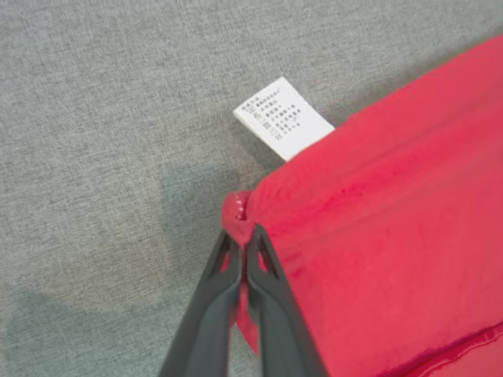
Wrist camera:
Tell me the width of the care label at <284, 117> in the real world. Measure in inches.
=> 1.2 in.
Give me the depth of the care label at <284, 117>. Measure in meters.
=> 0.126 m.
